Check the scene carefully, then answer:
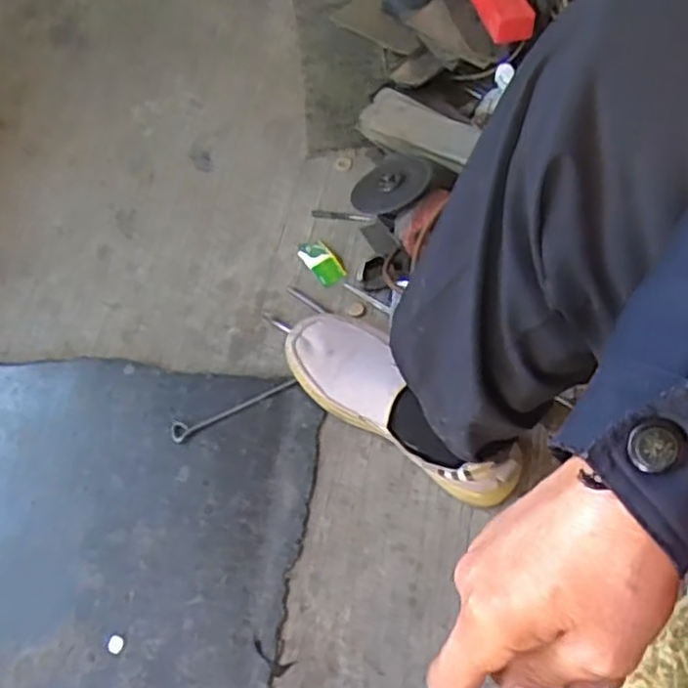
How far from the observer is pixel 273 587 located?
66.7 cm

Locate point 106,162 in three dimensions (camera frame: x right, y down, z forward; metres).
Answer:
(-0.289, -0.220, 0.870)

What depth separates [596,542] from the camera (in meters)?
0.27

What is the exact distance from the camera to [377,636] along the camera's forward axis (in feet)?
2.10

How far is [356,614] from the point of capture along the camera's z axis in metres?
0.65

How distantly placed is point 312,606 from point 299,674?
5.8 centimetres

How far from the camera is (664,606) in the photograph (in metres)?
0.27

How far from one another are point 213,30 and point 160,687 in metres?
0.76

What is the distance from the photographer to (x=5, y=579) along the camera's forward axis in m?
0.68

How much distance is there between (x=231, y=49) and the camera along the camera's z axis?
0.89 m

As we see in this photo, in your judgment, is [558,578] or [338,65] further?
[338,65]

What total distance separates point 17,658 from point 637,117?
66.4 cm

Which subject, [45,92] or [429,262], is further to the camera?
[45,92]

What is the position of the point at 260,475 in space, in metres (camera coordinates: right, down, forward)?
(-0.083, 0.130, 0.707)

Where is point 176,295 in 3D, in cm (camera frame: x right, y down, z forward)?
(-18.7, -5.4, 79.9)

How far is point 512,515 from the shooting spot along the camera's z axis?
30.6 cm

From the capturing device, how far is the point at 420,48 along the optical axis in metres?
0.82

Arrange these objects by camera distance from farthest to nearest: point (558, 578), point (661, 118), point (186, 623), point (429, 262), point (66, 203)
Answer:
point (66, 203) → point (186, 623) → point (429, 262) → point (661, 118) → point (558, 578)

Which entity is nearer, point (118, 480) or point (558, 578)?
point (558, 578)

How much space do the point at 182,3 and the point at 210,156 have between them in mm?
236

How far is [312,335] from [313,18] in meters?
0.44

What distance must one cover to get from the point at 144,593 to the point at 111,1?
74.8 centimetres

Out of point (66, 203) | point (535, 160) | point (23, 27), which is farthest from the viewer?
point (23, 27)
